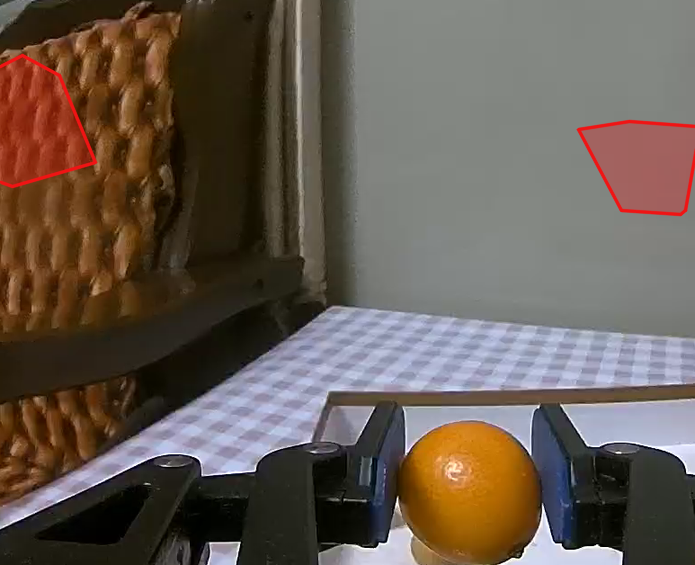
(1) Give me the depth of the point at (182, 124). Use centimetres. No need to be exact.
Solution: 68 cm.
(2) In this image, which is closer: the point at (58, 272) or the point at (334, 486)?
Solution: The point at (334, 486).
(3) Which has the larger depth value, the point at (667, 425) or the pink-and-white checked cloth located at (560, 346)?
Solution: The pink-and-white checked cloth located at (560, 346).
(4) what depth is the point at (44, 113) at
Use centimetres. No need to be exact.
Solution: 76 cm.
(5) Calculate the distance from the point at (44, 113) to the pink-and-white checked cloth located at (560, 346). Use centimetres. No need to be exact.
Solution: 66 cm.
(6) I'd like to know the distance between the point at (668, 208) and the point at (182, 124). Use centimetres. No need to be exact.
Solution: 52 cm.
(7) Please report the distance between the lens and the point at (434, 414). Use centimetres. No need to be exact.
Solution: 42 cm.
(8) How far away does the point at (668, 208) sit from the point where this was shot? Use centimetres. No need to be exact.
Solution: 64 cm.
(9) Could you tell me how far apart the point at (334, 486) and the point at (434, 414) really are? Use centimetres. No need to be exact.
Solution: 33 cm.
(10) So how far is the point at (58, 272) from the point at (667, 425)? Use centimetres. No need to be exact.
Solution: 63 cm.
